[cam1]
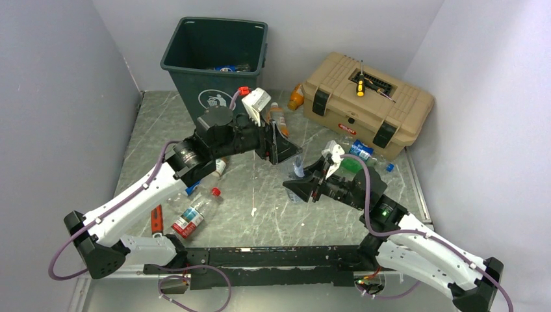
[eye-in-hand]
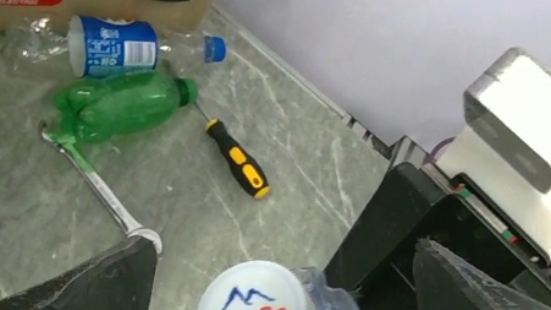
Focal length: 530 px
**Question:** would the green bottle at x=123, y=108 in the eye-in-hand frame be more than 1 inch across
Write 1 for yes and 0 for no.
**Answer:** 1

